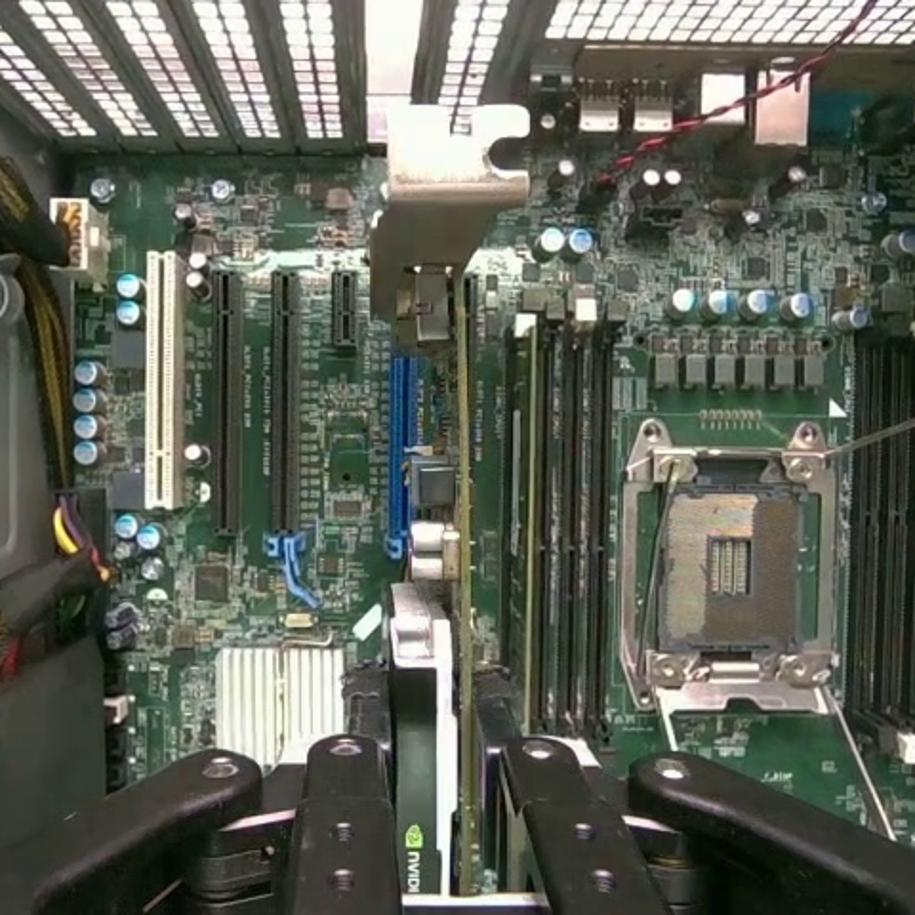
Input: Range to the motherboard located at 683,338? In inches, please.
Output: 10.3 in.
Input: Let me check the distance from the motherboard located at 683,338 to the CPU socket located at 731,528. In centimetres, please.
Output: 6.9 cm.
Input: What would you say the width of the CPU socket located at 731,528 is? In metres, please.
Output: 0.078 m.
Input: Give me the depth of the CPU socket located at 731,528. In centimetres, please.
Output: 26.2 cm.
